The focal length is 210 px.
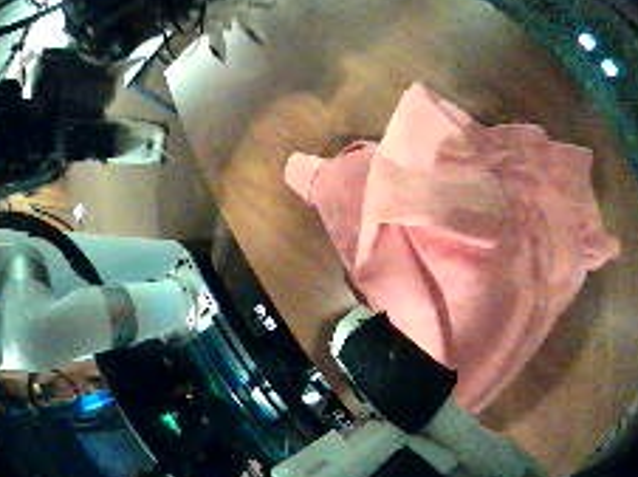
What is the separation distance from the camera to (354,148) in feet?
0.730

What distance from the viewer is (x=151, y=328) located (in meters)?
0.262

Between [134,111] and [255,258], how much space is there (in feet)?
10.073

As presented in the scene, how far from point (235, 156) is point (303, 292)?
0.210 m

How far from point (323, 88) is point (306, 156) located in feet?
0.479

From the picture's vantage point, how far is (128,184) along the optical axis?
1.617 meters

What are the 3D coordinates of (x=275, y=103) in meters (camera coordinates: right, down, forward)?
(-0.063, -0.195, 0.269)

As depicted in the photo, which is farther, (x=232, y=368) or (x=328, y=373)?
(x=232, y=368)

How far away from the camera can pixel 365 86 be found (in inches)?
9.16

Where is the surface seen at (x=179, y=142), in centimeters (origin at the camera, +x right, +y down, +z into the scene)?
(-111.4, -74.6, 139.4)

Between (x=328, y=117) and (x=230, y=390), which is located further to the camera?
(x=230, y=390)

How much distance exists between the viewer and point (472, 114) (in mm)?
194

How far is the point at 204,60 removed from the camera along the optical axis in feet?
1.082

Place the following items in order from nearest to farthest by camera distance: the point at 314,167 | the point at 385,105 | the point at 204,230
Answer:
the point at 314,167, the point at 385,105, the point at 204,230

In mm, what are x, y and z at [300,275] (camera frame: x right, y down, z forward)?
(-21, 43, 247)

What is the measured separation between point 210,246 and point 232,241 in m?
0.186

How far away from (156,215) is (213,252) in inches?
28.37

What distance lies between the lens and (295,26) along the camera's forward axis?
269 millimetres

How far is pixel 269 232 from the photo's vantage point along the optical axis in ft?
0.854

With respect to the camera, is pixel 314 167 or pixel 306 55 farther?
pixel 306 55

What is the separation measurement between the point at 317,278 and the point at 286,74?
29.8cm

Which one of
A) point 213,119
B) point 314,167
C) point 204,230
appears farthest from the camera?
point 204,230

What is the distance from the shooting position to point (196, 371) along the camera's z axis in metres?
0.355
